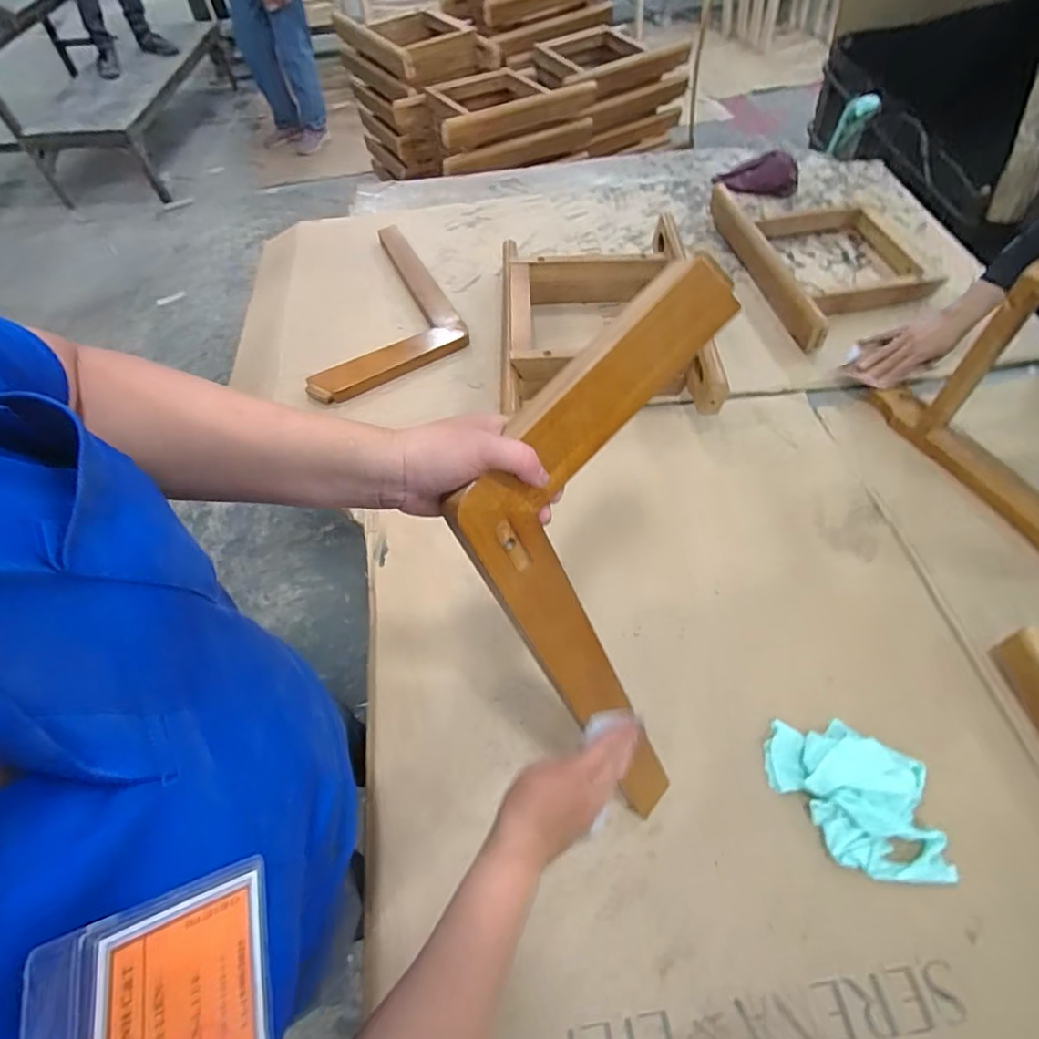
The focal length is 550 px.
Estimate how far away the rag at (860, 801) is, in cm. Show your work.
Endpoints: (764, 768), (956, 867)
Real size ≈ 23.2 cm
Size in the image = sqrt((956 - 764)^2 + (867 - 768)^2) = 216 px
Distance = focal length * real size / size in the image = 550 * 23.2 / 216 = 59.1 cm
